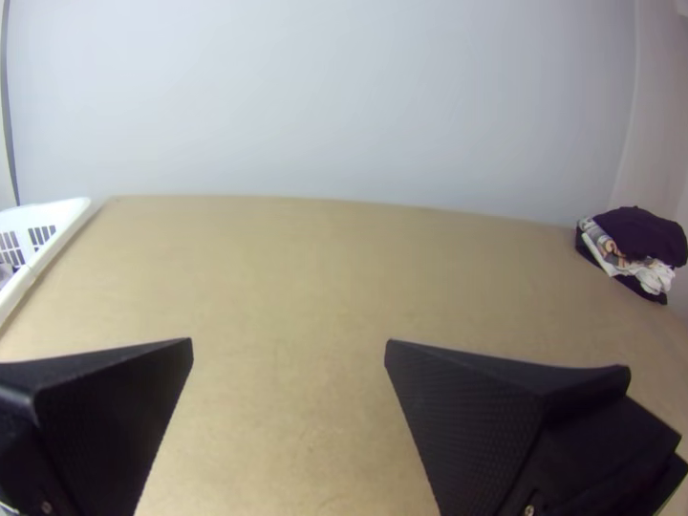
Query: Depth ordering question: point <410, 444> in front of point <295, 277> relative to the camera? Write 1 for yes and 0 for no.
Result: 1
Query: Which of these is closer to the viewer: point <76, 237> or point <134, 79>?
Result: The closer one is point <76, 237>.
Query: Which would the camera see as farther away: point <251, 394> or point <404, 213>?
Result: That would be point <404, 213>.
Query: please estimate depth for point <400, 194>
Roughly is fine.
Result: Somewhere near 0.74m.
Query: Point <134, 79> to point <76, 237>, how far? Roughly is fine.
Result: It comes to 0.36m.
